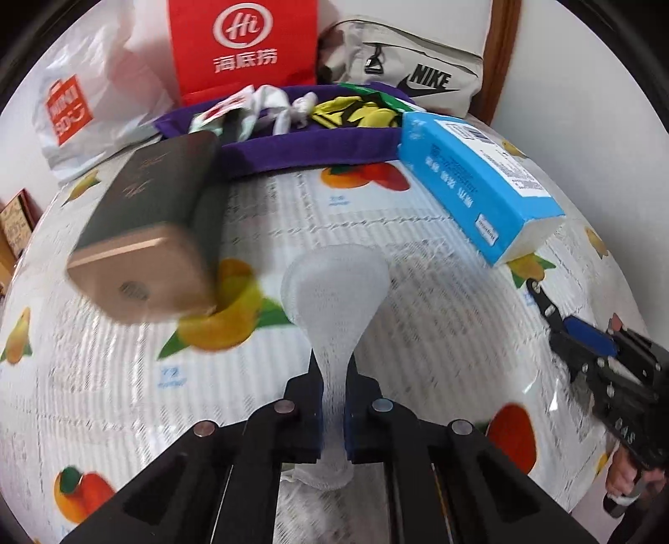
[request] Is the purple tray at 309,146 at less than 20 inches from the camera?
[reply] Yes
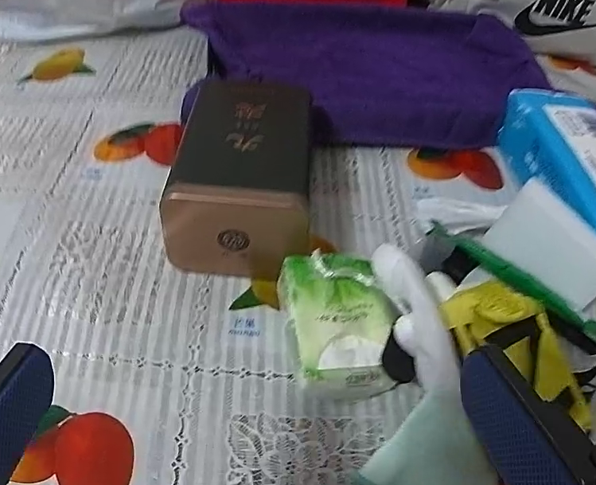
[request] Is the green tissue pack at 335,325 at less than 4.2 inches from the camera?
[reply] No
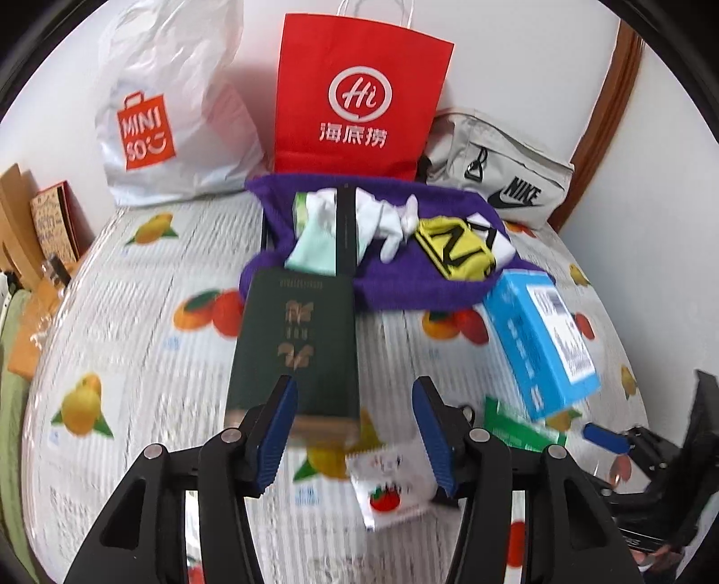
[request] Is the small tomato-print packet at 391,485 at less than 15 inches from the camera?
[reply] Yes
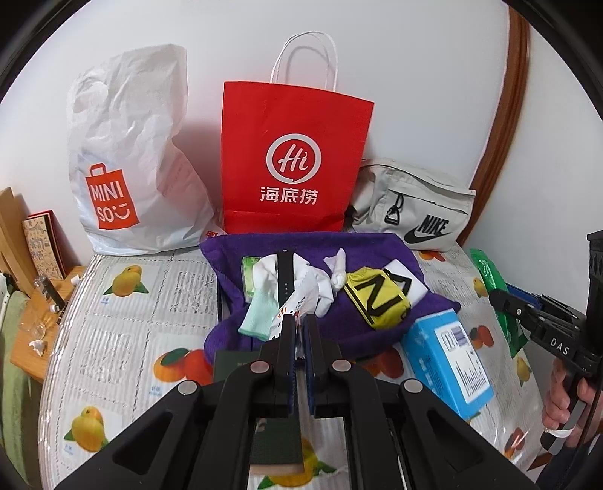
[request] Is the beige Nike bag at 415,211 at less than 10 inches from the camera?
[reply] No
